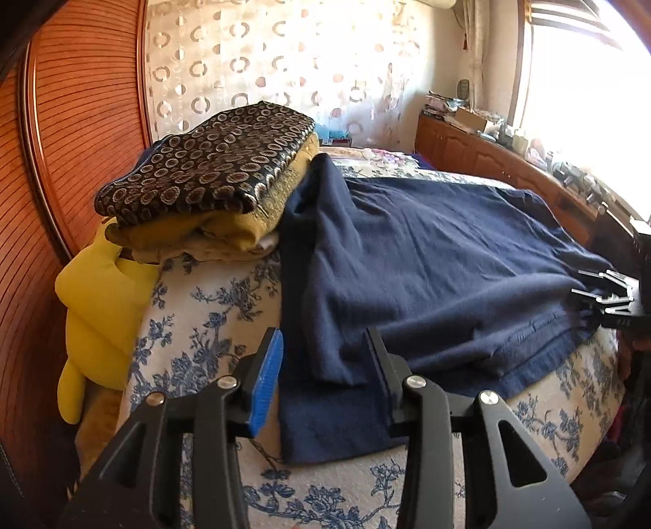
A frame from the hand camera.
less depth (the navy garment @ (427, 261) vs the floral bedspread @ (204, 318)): The floral bedspread.
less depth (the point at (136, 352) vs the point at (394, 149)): The point at (136, 352).
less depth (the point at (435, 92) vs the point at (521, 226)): The point at (521, 226).
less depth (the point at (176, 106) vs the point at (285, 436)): The point at (285, 436).
